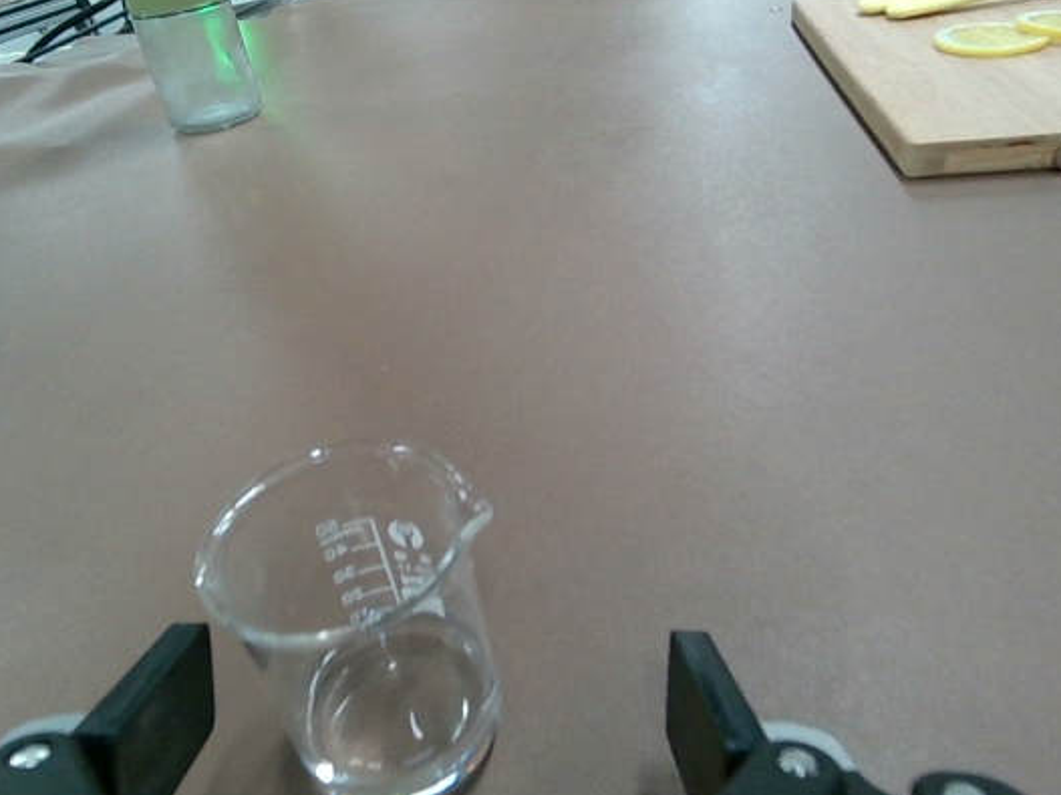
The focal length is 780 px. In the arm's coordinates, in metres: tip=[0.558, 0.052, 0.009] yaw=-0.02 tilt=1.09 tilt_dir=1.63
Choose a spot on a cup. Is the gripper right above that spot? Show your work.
Cup: pixel (335, 568)
Going straight down, the gripper lands at: (460, 685)
Gap right in the picture ≈ -0.025 m
Gap up in the picture ≈ 0.018 m
Picture right, in the arm's axes = (cos(yaw), sin(yaw)) = (cos(-0.02), sin(-0.02)) = (1.000, -0.020)
Picture up, in the arm's axes = (-sin(yaw), cos(yaw)) = (0.020, 1.000)
Move = gap right × picture right + gap up × picture up = -0.025 × (1.000, -0.020) + 0.018 × (0.020, 1.000) = (-0.025, 0.018) m
Target = tip + move = (0.558, 0.052) + (-0.025, 0.018) = (0.533, 0.070) m
Distance to move = √((-0.025)² + 0.018²) = 0.031 m
Lined up (within 0.02 m)? 0.031 ≥ 0.02, so no
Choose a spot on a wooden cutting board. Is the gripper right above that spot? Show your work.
Wooden cutting board: pixel (947, 115)
Going straight down, the gripper lands at: (460, 685)
Gap right in the picture ≈ 0.227 m
Gap up in the picture ≈ 0.263 m
Picture right, in the arm's axes = (cos(yaw), sin(yaw)) = (cos(-0.02), sin(-0.02)) = (1.000, -0.020)
Picture up, in the arm's axes = (-sin(yaw), cos(yaw)) = (0.020, 1.000)
Move = gap right × picture right + gap up × picture up = 0.227 × (1.000, -0.020) + 0.263 × (0.020, 1.000) = (0.232, 0.258) m
Target = tip + move = (0.558, 0.052) + (0.232, 0.258) = (0.790, 0.310) m
Distance to move = √(0.232² + 0.258²) = 0.347 m
Lined up (within 0.02 m)? 0.347 ≥ 0.02, so no
